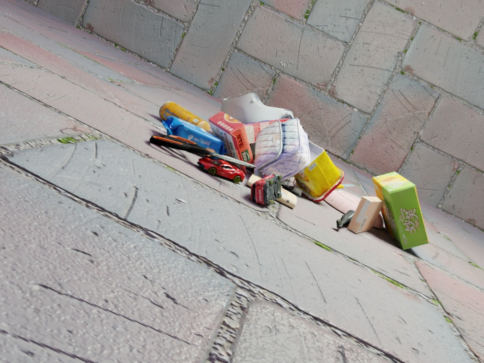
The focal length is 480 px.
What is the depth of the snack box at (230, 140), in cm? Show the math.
Edges: (218, 112), (252, 163)
Physical span: about 14.8 cm
Span in the image = sqrt((252 - 218)^2 + (163 - 112)^2) = 61 px
Depth = focal length * physical span / span in the image = 480 * 14.8 / 61 = 116.5 cm
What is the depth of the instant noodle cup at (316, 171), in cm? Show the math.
Edges: (309, 148), (342, 187)
Physical span: about 13.1 cm
Span in the image = sqrt((342 - 309)^2 + (187 - 148)^2) = 51 px
Depth = focal length * physical span / span in the image = 480 * 13.1 / 51 = 123.3 cm
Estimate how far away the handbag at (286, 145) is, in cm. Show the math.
Edges: (281, 121), (281, 181)
Physical span: about 14.6 cm
Span in the image = 181 - 121 = 60 px
Depth = focal length * physical span / span in the image = 480 * 14.6 / 60 = 116.8 cm
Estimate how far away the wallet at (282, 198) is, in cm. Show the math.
Edges: (249, 177), (296, 202)
Physical span: about 12.0 cm
Span in the image = sqrt((296 - 249)^2 + (202 - 177)^2) = 53 px
Depth = focal length * physical span / span in the image = 480 * 12.0 / 53 = 108.7 cm
